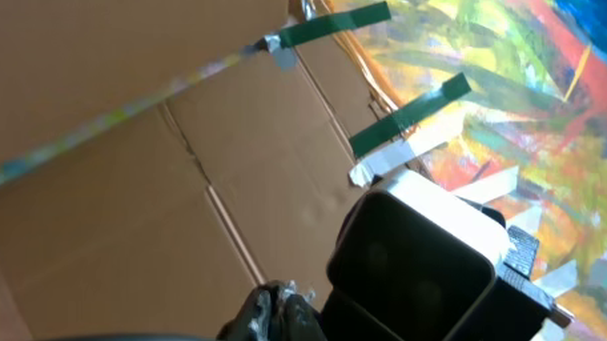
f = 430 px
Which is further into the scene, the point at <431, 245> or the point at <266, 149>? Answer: the point at <266, 149>
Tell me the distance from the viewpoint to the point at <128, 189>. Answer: 88 centimetres
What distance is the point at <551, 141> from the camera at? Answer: 94 centimetres
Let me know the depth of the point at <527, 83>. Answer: 95 centimetres
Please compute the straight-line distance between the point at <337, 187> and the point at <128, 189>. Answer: 43 centimetres
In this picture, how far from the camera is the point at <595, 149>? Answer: 94 centimetres
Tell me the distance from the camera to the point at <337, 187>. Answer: 90 centimetres
